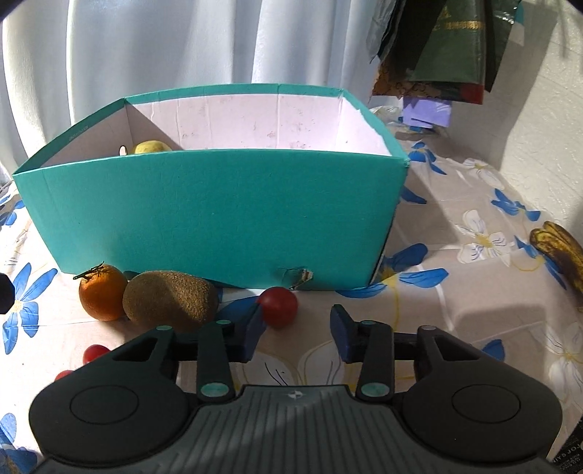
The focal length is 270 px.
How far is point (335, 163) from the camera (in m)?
0.129
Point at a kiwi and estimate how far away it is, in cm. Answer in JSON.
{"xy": [169, 301], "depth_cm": 14.5}
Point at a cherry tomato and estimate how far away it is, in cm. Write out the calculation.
Position in the image: (279, 305)
Edge pixels: (272, 287), (287, 326)
Apparent size = sqrt((287 - 272)^2 + (326 - 287)^2) = 42 px
Real size: about 2.6 cm
Distance = focal length * real size / apparent size = 270 * 2.6 / 42 = 16.7 cm
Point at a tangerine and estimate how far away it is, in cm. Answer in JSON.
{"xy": [102, 292], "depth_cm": 14.6}
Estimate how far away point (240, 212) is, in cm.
14.6
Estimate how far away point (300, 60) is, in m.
0.412
